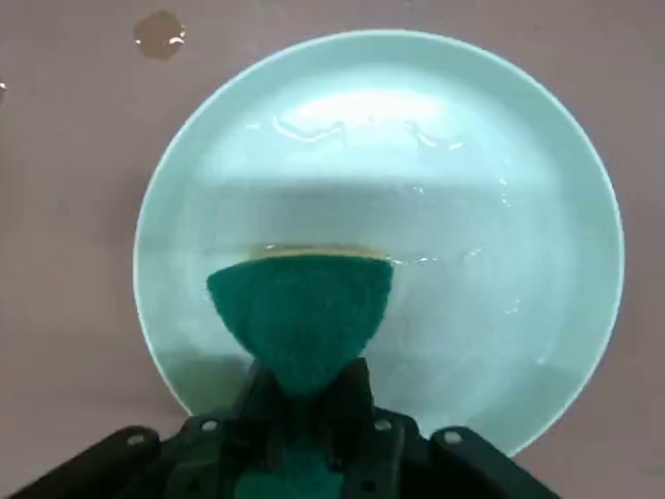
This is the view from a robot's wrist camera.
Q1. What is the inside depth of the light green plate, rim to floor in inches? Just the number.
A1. 0.7

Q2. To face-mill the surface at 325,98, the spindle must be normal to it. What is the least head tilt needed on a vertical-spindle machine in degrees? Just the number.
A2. 14

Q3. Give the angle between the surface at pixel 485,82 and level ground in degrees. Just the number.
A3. 52

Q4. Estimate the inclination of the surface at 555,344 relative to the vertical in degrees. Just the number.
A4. 58

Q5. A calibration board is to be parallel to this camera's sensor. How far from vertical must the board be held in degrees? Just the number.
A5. 77

